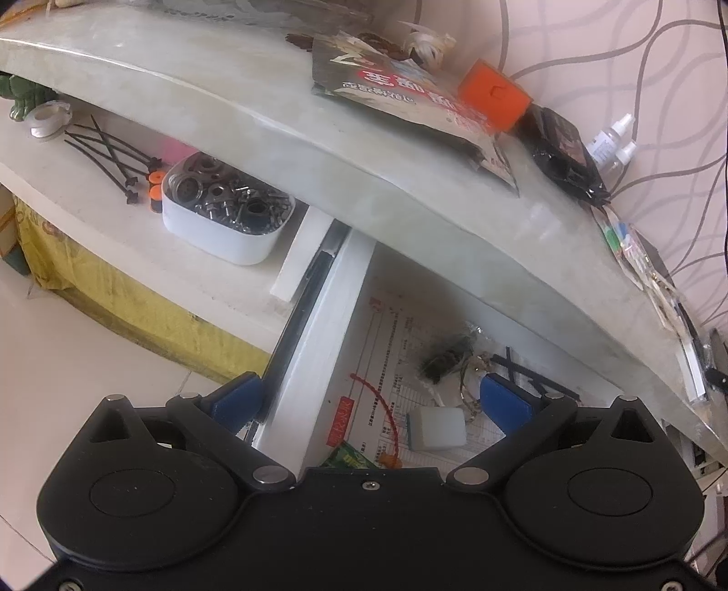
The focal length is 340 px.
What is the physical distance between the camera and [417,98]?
18.6 centimetres

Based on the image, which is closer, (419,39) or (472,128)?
(472,128)

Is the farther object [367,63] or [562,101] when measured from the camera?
[562,101]

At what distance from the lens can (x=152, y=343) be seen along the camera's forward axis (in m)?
0.389

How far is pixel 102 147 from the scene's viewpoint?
0.252m

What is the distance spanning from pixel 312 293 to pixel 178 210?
0.418ft

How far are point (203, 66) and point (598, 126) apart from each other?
0.534 m

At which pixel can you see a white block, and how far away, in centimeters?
(437, 428), 23.2 centimeters

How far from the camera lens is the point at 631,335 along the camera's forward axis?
19.6cm

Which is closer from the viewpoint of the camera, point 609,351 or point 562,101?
point 609,351

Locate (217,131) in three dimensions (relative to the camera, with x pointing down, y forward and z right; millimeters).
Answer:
(-77, 136, -72)

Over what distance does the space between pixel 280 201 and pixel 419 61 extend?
245 mm

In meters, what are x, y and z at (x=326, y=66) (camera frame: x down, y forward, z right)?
(-0.147, 0.181, -0.028)

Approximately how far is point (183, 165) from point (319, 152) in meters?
0.170

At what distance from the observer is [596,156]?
0.388 m

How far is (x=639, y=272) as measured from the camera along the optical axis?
0.292 m

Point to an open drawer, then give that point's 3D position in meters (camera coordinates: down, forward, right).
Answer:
(318, 318), at (0.012, 0.161, -0.025)

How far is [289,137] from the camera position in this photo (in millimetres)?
134

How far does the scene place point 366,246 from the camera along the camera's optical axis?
201 millimetres
